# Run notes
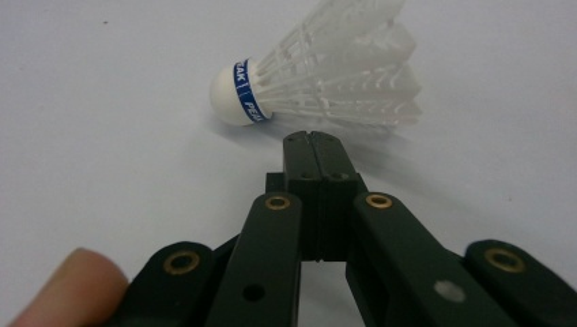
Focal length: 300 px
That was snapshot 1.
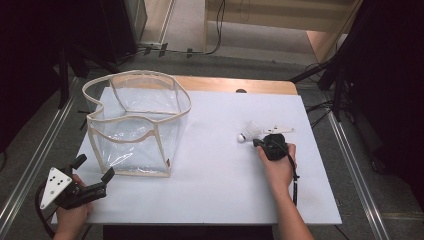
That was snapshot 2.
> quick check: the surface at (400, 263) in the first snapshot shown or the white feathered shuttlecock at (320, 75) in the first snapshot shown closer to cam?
surface at (400, 263) in the first snapshot shown
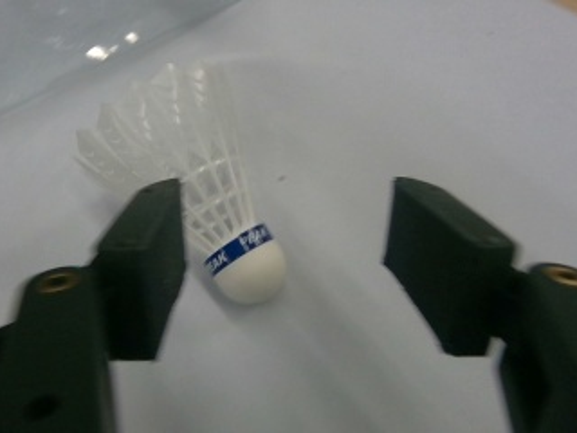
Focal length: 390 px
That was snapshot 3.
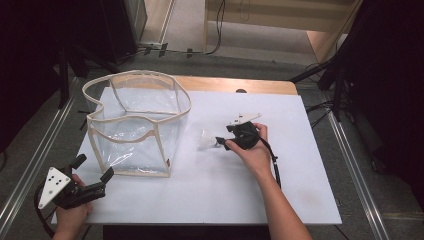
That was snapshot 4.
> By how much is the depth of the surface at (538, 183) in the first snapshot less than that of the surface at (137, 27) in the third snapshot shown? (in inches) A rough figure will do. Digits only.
4
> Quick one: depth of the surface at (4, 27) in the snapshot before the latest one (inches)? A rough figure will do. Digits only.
8
